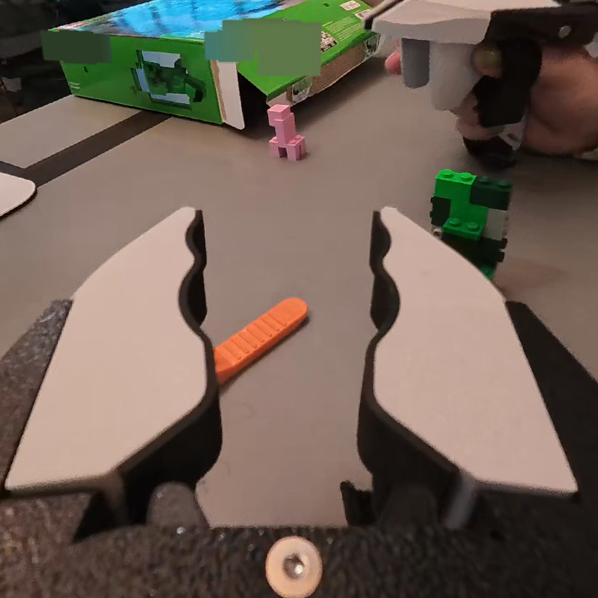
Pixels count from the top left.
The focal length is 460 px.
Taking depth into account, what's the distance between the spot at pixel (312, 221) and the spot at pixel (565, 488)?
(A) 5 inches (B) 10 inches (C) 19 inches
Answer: (B) 10 inches
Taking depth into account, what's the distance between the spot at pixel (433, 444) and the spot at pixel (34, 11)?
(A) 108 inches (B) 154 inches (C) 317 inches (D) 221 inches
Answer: (B) 154 inches
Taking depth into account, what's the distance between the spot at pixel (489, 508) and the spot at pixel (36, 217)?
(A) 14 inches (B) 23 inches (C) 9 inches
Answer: (A) 14 inches
